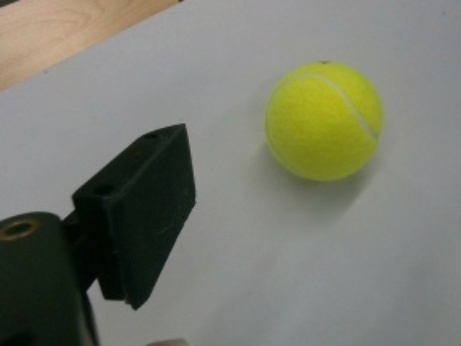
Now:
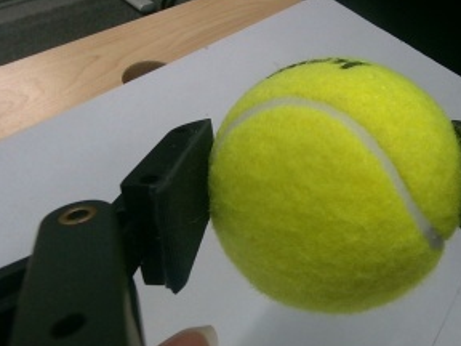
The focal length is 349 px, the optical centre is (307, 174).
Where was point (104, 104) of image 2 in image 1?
[166, 22]
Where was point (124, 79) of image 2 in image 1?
out of view
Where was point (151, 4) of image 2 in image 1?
out of view
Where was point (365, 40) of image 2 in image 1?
out of view
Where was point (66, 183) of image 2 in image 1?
[138, 98]
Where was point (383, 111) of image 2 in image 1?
moved
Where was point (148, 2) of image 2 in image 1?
out of view
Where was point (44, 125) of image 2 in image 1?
[110, 42]
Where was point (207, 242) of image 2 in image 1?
hidden
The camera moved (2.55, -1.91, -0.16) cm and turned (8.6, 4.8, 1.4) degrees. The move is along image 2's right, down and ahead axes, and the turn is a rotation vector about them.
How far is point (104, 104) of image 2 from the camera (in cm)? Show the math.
In image 1: (166, 22)
Lens distortion: small
With the camera's turn undone = (166, 22) rotated by (-8.6, -4.8, -1.4) degrees = (136, 80)
Parallax in x = 136 − 104 = 32 px
Pixels from centre = 136 − 307 = -171 px
Depth = (focal length × move right − pixels from centre × move ahead) / parallax = (349 × 2.55 − (-171) × (-0.16)) / 32 = (889.95 − 27.36) / 32 = 862.59 / 32 = 27.0 cm
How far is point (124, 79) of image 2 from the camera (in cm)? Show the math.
In image 1: out of view, so can't triangulate
Depth ≈ 32.1 cm
